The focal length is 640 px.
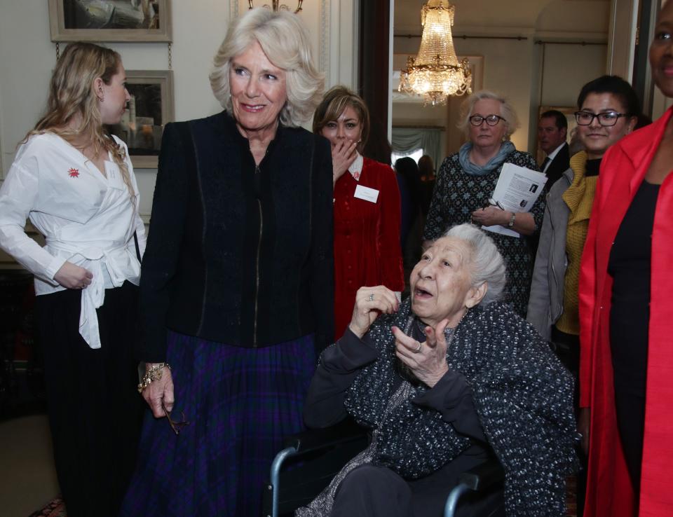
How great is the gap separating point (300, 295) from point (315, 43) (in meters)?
2.95

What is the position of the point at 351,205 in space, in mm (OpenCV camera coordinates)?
(70, -244, 2979)

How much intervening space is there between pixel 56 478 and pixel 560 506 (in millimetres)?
2644

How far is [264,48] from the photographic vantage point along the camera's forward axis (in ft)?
5.71

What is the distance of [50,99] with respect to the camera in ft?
8.21

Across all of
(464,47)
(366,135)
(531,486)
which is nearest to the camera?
(531,486)

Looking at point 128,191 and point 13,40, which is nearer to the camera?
point 128,191

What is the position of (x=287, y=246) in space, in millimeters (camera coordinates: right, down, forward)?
(-136, -32, 1803)

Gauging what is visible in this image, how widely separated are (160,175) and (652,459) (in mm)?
1414

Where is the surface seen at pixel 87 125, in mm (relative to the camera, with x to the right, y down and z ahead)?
(-960, -515, 2484)

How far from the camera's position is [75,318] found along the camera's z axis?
247 cm

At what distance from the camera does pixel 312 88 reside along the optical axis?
187cm

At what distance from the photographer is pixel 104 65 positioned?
250 centimetres

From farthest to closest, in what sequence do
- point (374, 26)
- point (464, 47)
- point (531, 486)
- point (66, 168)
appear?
point (464, 47), point (374, 26), point (66, 168), point (531, 486)

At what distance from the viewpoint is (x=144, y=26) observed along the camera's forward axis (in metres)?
4.36

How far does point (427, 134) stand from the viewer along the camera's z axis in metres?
11.4

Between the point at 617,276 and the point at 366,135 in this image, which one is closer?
the point at 617,276

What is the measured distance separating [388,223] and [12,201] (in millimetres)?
1613

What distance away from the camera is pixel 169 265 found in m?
1.73

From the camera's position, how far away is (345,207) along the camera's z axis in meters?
2.97

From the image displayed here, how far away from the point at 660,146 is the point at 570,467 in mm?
886

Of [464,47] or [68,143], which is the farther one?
[464,47]

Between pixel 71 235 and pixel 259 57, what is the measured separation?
117 centimetres
